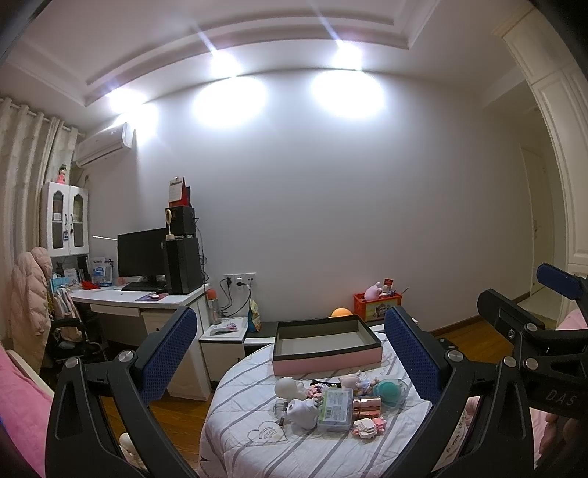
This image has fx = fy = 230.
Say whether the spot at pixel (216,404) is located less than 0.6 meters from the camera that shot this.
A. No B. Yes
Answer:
B.
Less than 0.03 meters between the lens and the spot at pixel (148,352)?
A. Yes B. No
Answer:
B.
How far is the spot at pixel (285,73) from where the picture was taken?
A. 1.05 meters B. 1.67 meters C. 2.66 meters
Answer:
B.
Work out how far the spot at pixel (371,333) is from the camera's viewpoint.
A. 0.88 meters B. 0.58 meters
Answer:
B.
